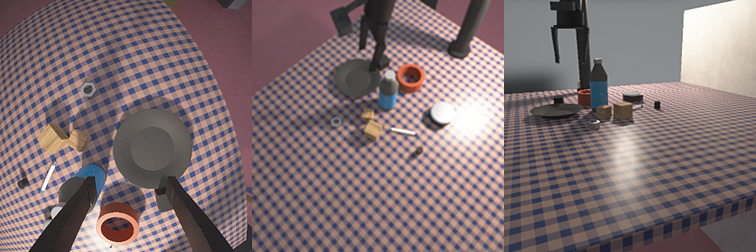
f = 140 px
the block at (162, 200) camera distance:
265 mm
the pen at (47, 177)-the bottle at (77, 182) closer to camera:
The bottle
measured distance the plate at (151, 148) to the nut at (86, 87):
200 mm
